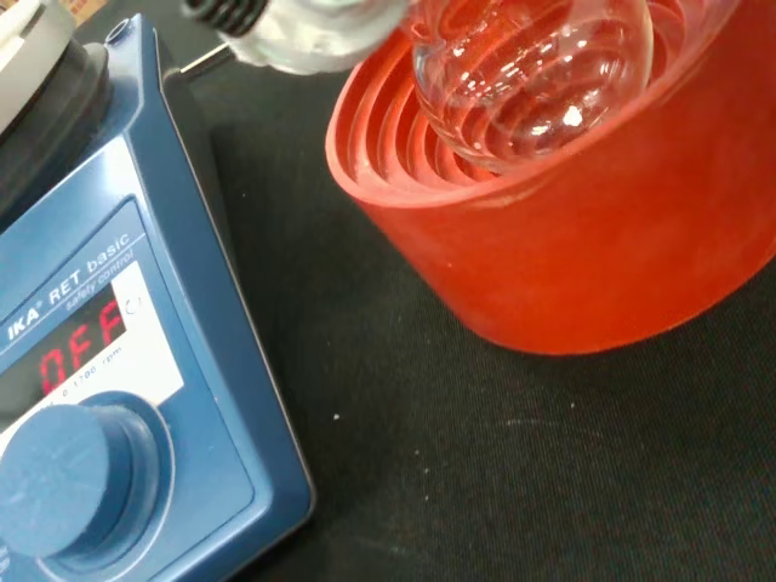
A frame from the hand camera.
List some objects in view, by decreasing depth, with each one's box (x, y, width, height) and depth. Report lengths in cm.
blue hotplate stirrer: [0, 2, 314, 580], 15.8 cm
clear glass round-bottom flask: [404, 0, 250, 173], 15.0 cm

